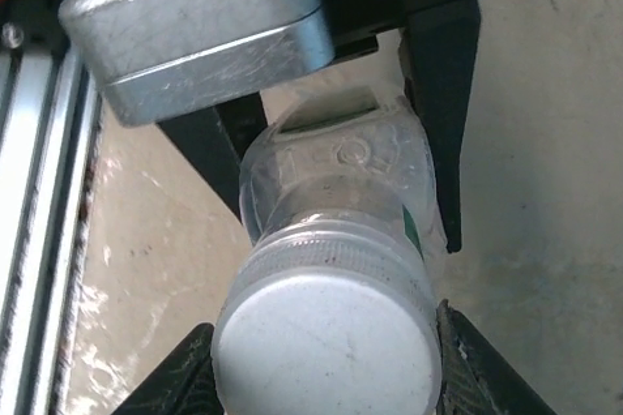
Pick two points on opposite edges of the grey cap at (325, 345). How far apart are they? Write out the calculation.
Actual span: about 3.5 cm
Endpoints: (213, 356), (435, 335)
Apparent span = sqrt((435 - 213)^2 + (356 - 335)^2) = 223 px
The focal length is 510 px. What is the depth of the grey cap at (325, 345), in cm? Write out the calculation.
Distance = focal length * actual span / apparent span = 510 * 3.5 / 223 = 8.0 cm
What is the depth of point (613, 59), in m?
0.45
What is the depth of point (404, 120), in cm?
14.3
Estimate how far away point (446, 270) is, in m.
0.37
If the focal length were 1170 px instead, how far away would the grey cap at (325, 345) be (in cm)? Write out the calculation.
Distance = focal length * actual span / apparent span = 1170 * 3.5 / 223 = 18.4 cm
